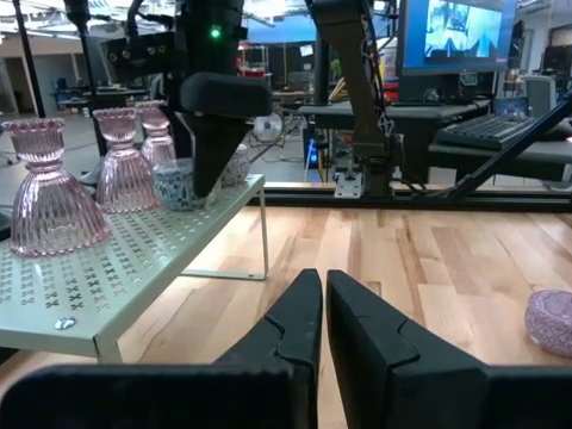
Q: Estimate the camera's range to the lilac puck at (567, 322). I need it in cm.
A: 34.0 centimeters.
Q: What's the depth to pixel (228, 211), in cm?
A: 36.0 centimeters.
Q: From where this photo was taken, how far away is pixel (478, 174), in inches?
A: 28.7 inches.
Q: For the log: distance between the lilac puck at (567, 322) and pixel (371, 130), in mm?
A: 438 millimeters.
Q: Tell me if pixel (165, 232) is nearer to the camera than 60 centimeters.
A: Yes.
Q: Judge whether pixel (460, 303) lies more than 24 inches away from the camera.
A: No.
